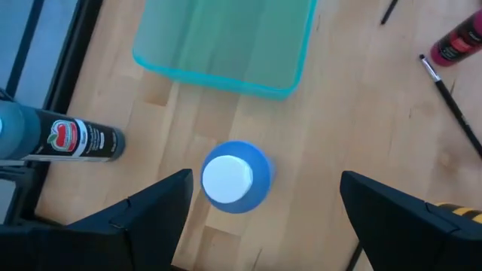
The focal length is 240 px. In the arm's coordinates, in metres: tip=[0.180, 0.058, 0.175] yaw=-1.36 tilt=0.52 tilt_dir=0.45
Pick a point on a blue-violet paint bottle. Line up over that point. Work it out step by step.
Blue-violet paint bottle: pixel (235, 178)
Where the gripper would land: (269, 179)
Error right in the picture: about -0.019 m
Error up in the picture: about 0.000 m
Picture right, in the arm's axes = (cos(yaw), sin(yaw)) = (cos(-1.36), sin(-1.36)) = (0.209, -0.978)
Picture up, in the arm's axes = (-sin(yaw), cos(yaw)) = (0.978, 0.209)
Move = error right * picture right + error up * picture up = -0.019 * (0.209, -0.978) + 0.000 * (0.978, 0.209) = (-0.004, 0.019) m
Target = tip + move = (0.180, 0.058) + (-0.004, 0.019) = (0.176, 0.077) m
Distance to move = sqrt((-0.004)^2 + 0.019^2) = 0.019 m
Lined up before the move (within 0.02 m)? 0.019 < 0.02, so yes
